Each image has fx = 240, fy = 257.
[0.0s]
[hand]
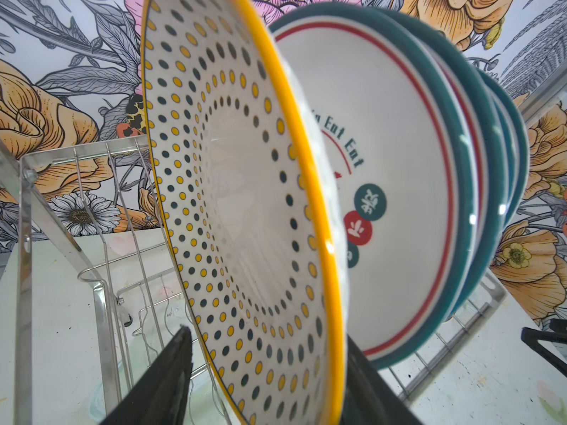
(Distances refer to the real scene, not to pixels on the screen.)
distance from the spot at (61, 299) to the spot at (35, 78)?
0.335 m
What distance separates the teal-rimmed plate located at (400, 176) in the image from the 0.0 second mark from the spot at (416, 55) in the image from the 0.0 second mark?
0.045 m
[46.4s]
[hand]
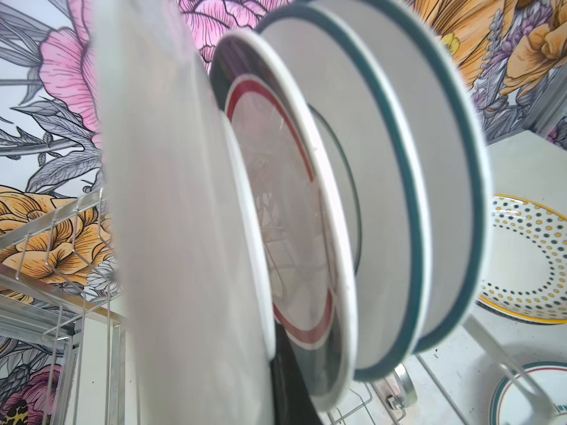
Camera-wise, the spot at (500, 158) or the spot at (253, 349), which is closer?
the spot at (253, 349)
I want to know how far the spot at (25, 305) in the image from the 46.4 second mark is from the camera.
0.425 m
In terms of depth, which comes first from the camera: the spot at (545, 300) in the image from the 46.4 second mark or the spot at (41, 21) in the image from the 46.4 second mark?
the spot at (41, 21) in the image from the 46.4 second mark
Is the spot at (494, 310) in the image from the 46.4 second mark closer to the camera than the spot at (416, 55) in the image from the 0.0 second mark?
no
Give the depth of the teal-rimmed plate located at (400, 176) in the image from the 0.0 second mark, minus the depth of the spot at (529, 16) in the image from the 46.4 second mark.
-0.305 m
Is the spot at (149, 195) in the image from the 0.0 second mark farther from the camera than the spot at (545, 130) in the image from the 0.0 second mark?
no
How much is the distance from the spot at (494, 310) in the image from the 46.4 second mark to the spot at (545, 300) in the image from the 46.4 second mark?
0.077 m
